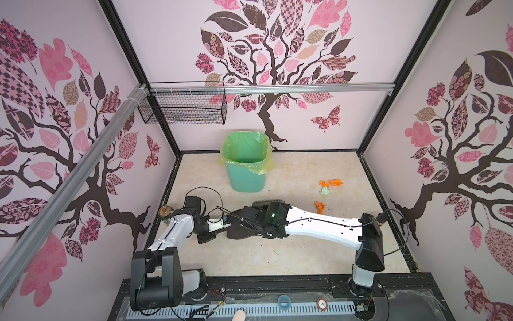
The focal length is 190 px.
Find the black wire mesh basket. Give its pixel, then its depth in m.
(167, 102), 0.954 m
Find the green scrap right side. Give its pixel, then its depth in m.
(325, 191), 1.032 m
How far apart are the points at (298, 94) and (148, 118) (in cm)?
73.5
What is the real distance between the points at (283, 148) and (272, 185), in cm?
29.4
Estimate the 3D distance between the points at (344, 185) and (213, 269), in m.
0.771
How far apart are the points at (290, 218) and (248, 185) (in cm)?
58.6
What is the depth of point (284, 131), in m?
1.188
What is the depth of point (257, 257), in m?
0.835
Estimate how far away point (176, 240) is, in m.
0.502
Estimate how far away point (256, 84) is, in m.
0.943
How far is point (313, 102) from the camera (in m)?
1.039
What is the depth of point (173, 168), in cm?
121.1
